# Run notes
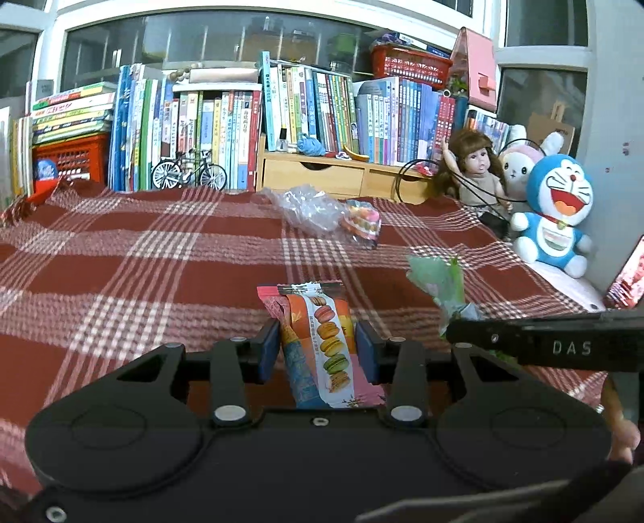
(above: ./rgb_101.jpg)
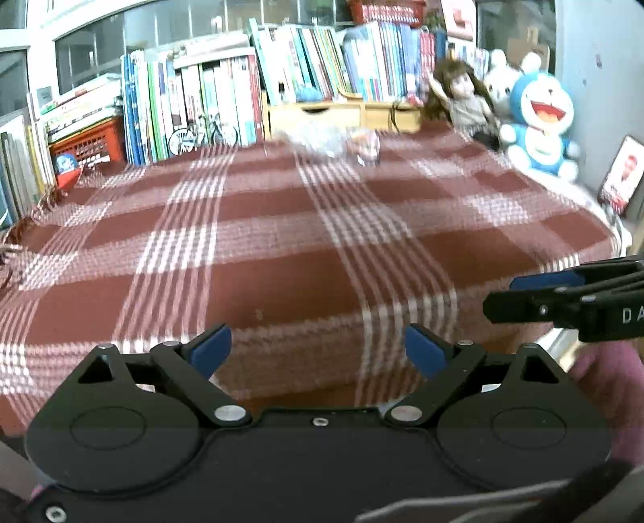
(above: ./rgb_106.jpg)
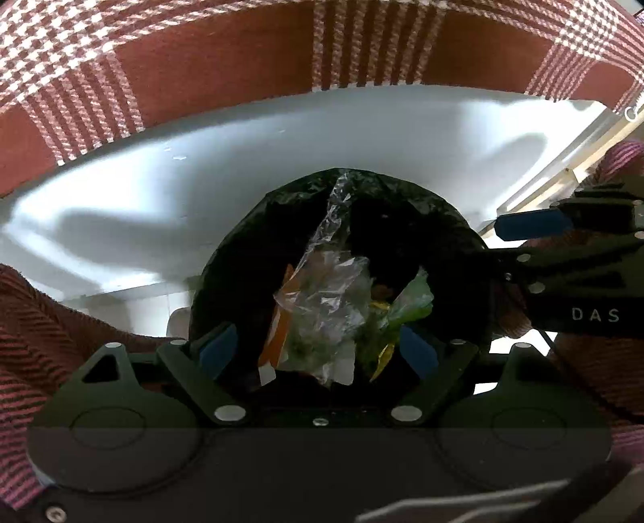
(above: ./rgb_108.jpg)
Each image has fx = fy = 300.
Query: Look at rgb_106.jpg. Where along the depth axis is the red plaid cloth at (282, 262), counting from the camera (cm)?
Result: 27.6 cm
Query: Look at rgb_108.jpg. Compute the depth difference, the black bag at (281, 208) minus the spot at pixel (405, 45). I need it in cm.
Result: 13.2 cm
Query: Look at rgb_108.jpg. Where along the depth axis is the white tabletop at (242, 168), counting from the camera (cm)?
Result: 34.1 cm
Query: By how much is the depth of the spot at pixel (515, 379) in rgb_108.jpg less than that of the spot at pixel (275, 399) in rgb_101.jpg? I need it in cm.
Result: 12.7 cm
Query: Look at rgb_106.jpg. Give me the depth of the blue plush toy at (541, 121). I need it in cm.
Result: 47.1 cm
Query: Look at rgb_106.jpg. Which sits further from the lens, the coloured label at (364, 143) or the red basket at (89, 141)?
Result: The red basket
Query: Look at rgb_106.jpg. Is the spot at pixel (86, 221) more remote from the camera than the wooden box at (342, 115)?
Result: No
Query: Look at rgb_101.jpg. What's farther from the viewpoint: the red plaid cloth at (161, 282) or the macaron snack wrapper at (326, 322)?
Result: The red plaid cloth
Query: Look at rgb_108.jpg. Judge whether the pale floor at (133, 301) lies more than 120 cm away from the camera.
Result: No
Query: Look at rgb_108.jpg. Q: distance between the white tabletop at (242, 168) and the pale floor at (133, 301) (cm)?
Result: 55.1 cm
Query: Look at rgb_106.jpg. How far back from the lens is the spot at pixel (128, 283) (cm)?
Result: 24.8 cm
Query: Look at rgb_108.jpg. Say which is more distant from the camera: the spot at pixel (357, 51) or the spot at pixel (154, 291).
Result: The spot at pixel (154, 291)
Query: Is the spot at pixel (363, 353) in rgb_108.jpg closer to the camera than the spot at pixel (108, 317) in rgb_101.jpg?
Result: No
